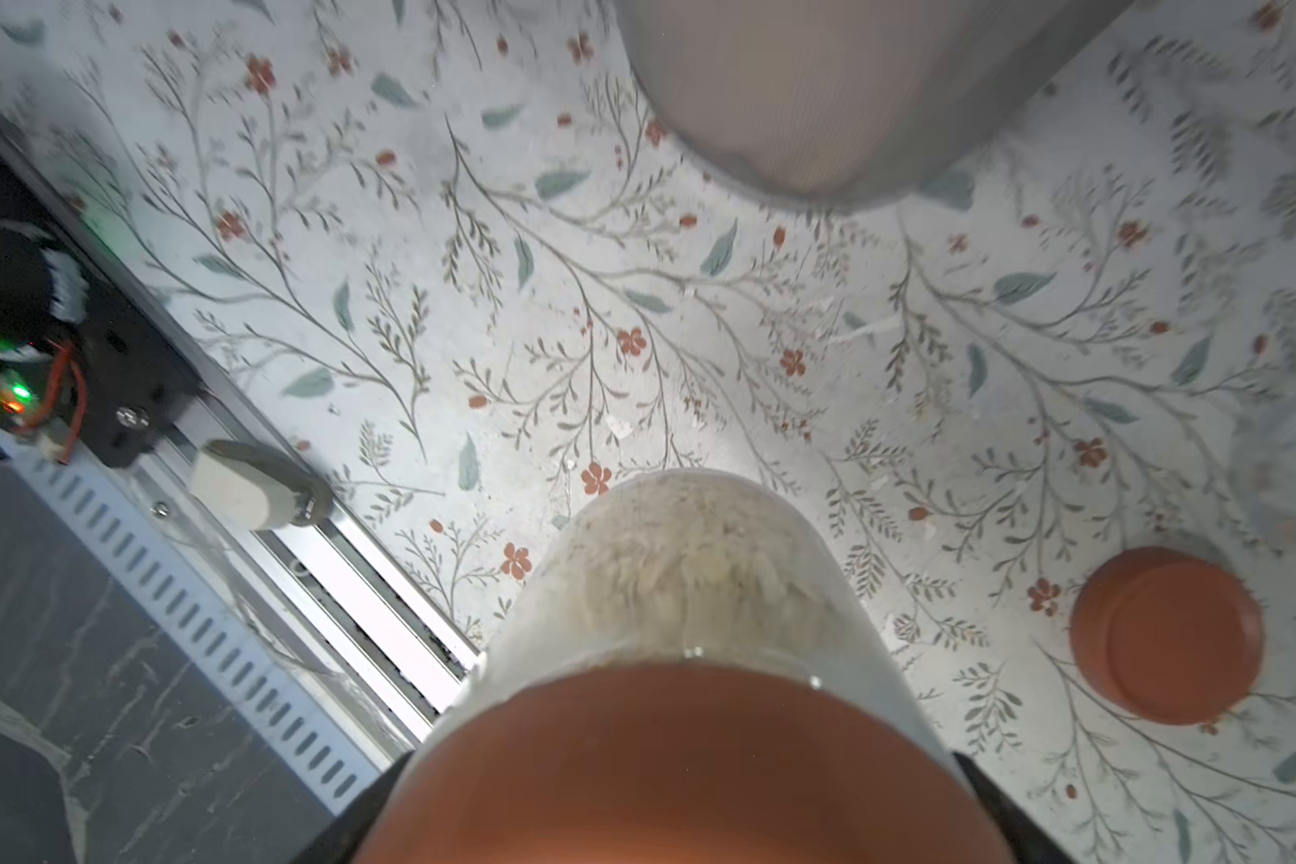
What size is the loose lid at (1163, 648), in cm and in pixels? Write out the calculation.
Actual span ~ 8.1 cm
Endpoints: (1140, 718), (1194, 556)
Span in the image = sqrt((1194 - 1140)**2 + (718 - 556)**2) = 171 px
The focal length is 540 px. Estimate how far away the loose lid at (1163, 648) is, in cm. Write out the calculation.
Depth = focal length * actual span / span in the image = 540 * 8.1 / 171 = 25.6 cm
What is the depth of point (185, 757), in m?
0.326
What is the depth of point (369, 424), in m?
0.310
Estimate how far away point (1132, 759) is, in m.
0.298
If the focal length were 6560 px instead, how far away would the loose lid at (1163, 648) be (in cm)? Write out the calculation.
Depth = focal length * actual span / span in the image = 6560 * 8.1 / 171 = 310.7 cm
